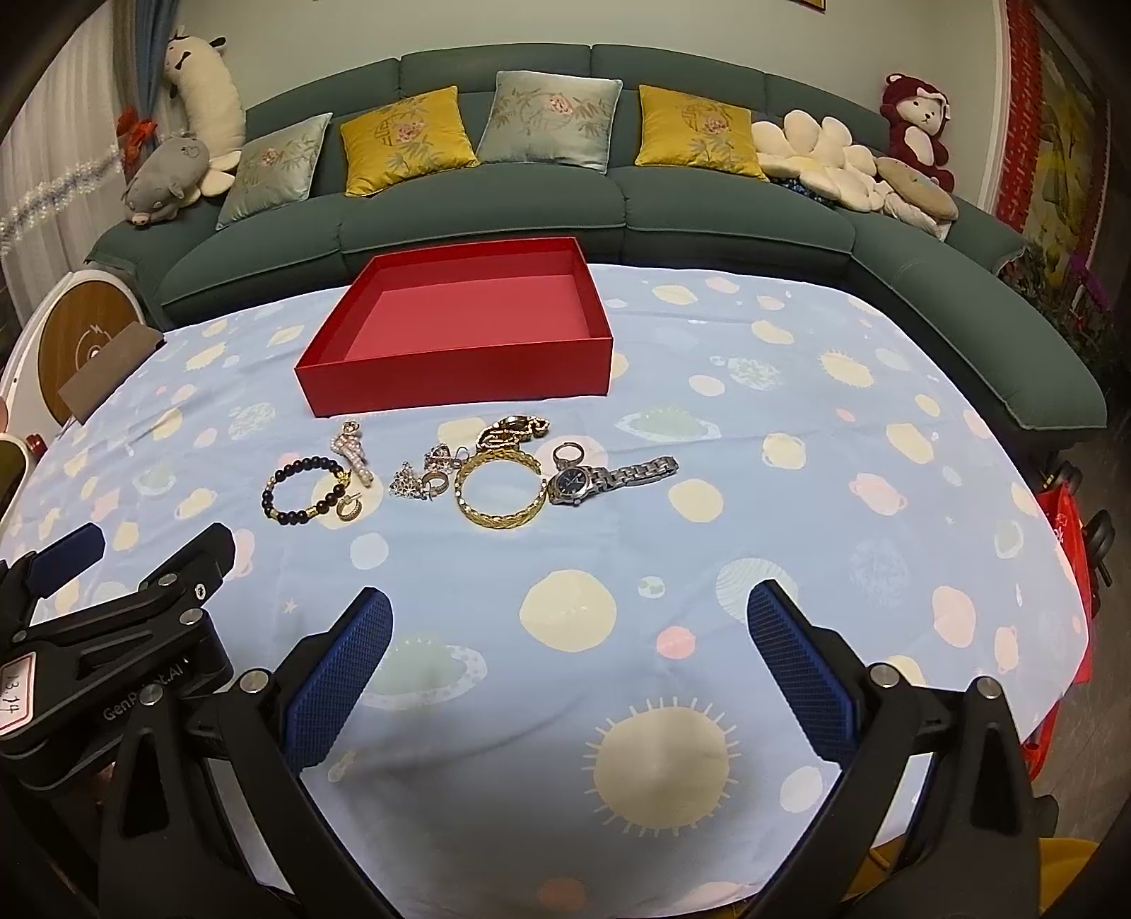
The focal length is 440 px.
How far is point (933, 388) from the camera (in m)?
0.356
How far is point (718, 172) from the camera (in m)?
1.052
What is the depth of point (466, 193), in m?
0.904
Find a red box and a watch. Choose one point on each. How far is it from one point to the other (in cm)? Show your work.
Red box: at (504, 320), depth ~ 40.7 cm
Watch: at (575, 483), depth ~ 25.9 cm
Difference across the image ~ 16.3 cm
Depth difference = 40.7 - 25.9 = 14.8 cm
Distance = sqrt(difference across the image**2 + depth difference**2) = sqrt(16.3**2 + 14.8**2) = 22.0 cm
